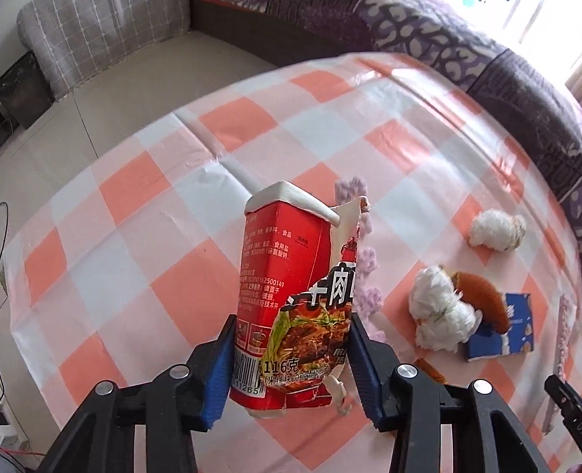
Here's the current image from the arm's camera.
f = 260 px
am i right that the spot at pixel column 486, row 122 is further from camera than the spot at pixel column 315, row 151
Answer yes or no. Yes.
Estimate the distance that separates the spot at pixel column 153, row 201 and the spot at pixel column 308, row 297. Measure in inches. 6.2
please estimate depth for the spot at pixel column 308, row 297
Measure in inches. 3.7
